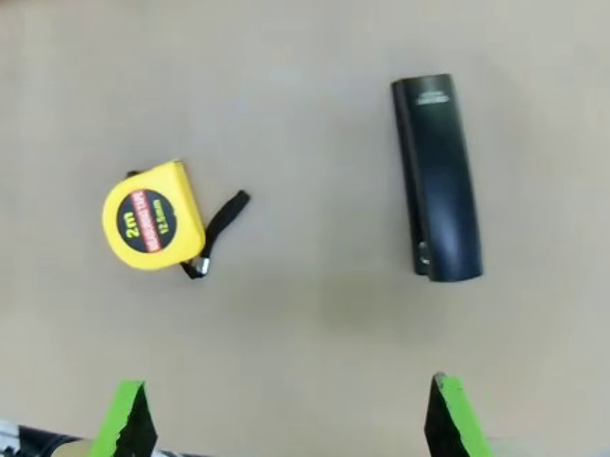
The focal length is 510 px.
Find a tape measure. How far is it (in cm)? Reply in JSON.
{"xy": [154, 229], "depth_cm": 29.8}
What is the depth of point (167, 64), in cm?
30.0
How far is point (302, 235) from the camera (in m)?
0.314
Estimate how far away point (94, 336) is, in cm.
33.8
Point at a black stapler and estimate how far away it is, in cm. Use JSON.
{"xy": [444, 228], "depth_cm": 25.7}
